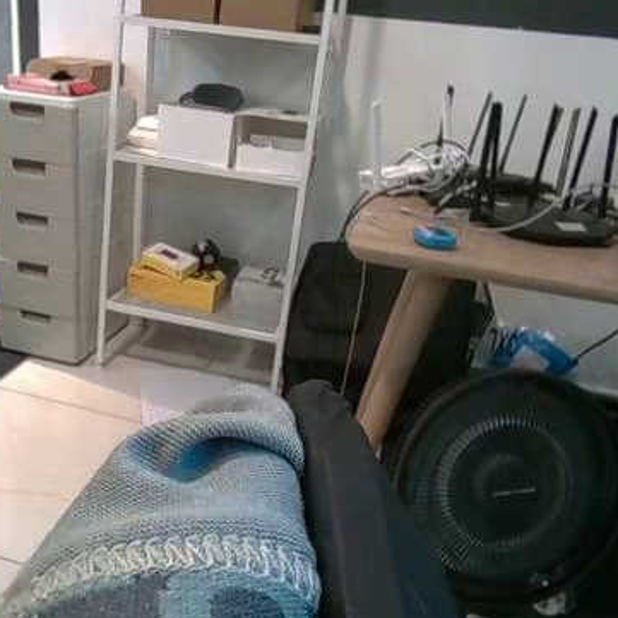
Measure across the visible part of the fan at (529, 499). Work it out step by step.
Actual size: about 33.4 cm
Endpoints: (460, 383), (576, 579)
Apparent size = sqrt((576 - 460)^2 + (579 - 383)^2) = 228 px
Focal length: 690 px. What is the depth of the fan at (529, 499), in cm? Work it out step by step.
Distance from the camera = focal length * actual size / apparent size = 690 * 33.4 / 228 = 101.1 cm
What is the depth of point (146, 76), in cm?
192.9
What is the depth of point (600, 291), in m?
1.000
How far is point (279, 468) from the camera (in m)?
0.081
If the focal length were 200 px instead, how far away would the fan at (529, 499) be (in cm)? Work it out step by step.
Distance from the camera = focal length * actual size / apparent size = 200 * 33.4 / 228 = 29.3 cm
